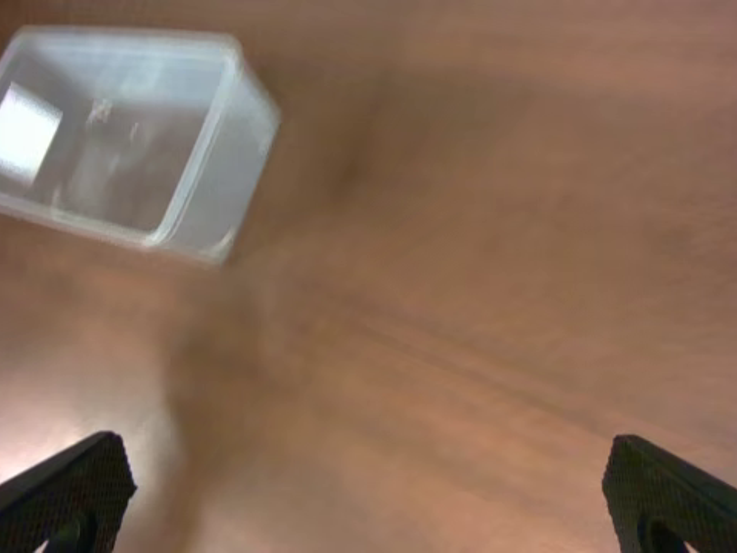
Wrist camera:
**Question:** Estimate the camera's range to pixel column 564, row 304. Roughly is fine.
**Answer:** 36 centimetres

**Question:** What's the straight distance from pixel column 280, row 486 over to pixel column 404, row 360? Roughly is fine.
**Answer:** 14 centimetres

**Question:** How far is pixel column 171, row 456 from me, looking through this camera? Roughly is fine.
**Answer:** 44 centimetres

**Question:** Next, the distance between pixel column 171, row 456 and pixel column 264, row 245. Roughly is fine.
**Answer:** 21 centimetres

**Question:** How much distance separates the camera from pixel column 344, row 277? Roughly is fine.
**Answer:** 43 centimetres

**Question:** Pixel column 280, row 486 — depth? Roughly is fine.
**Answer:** 40 centimetres

